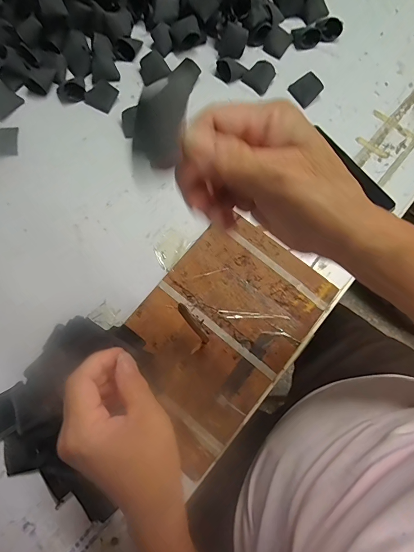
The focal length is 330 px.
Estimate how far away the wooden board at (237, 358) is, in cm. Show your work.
Edges: (331, 283), (182, 469)
True size ≈ 28.6 cm
Size in pixels = √((331 − 182)² + (469 − 283)²) = 238 px
Depth = focal length × true size / size in pixels = 330 × 28.6 / 238 = 39.7 cm
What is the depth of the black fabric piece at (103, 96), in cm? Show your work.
Edges: (86, 92), (112, 106)
True size ≈ 4.4 cm
Size in pixels = √((112 − 86)² + (106 − 92)²) = 30 px
Depth = focal length × true size / size in pixels = 330 × 4.4 / 30 = 48.4 cm
